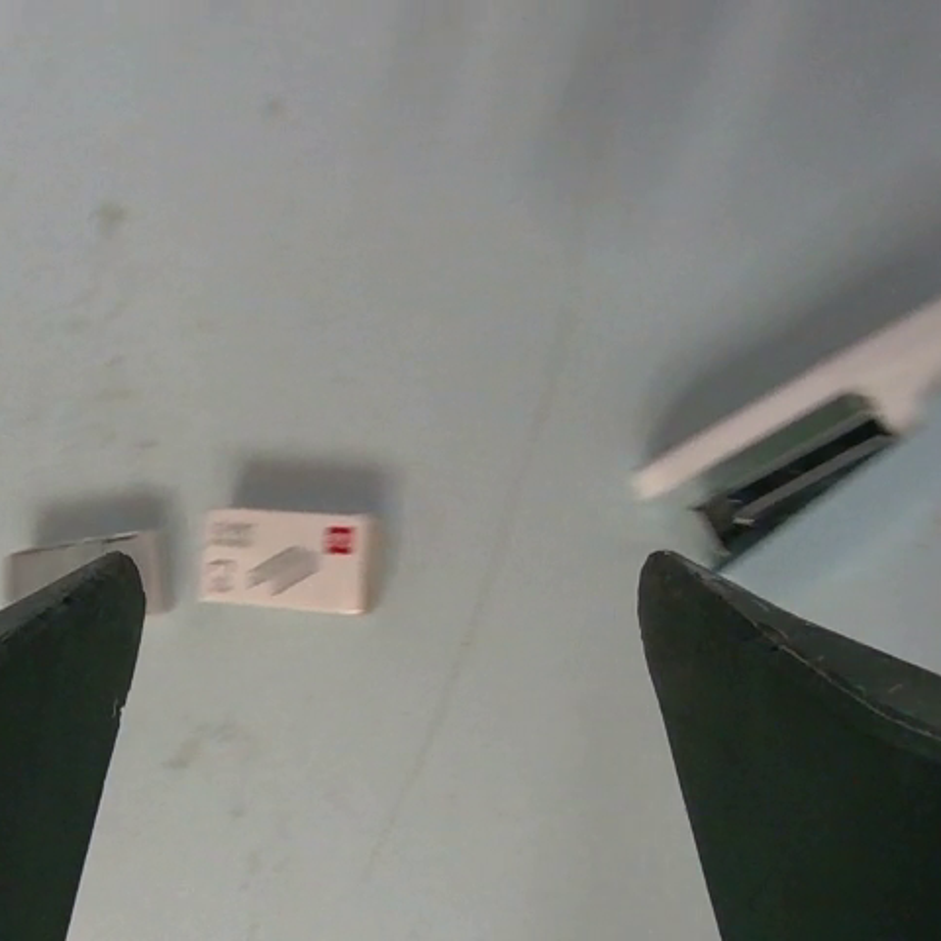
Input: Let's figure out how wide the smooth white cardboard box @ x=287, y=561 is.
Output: 3.0 centimeters
